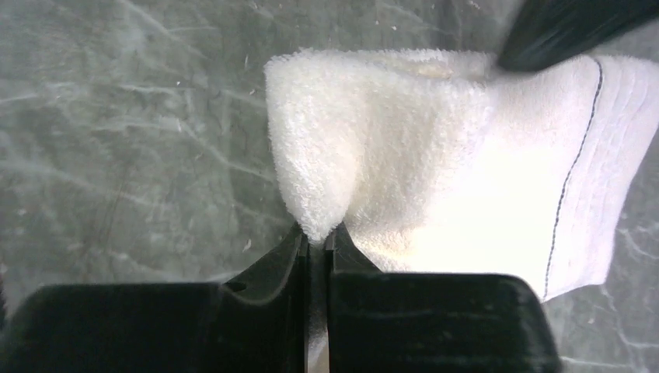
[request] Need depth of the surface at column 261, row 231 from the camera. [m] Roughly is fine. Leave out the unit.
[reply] 0.15
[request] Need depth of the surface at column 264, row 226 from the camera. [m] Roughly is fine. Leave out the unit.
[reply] 0.15
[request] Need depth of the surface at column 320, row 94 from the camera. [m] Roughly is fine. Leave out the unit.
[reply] 0.12
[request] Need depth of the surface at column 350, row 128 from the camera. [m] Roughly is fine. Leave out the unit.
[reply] 0.12
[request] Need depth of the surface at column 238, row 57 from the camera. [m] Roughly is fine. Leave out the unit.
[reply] 0.14
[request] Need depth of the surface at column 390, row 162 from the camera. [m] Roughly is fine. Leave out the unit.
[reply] 0.13
